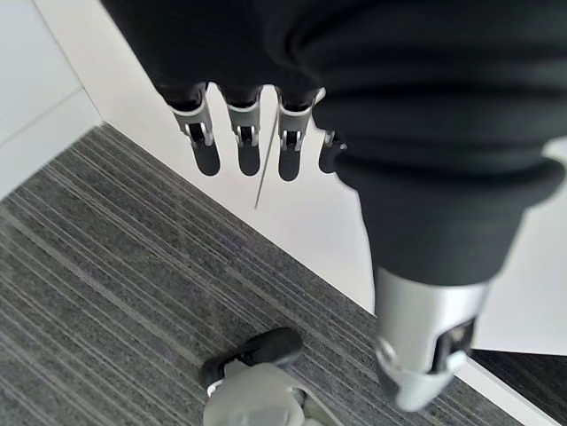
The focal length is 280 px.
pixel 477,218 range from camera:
0.048 m
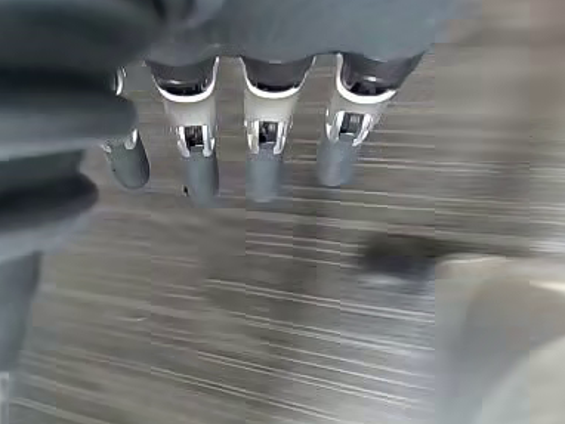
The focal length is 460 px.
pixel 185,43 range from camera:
0.078 m
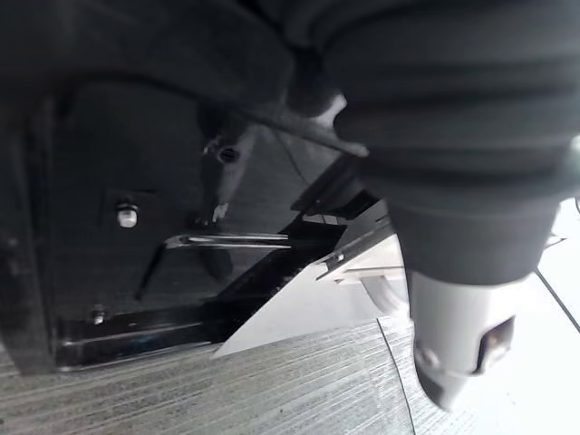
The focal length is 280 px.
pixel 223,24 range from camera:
0.122 m
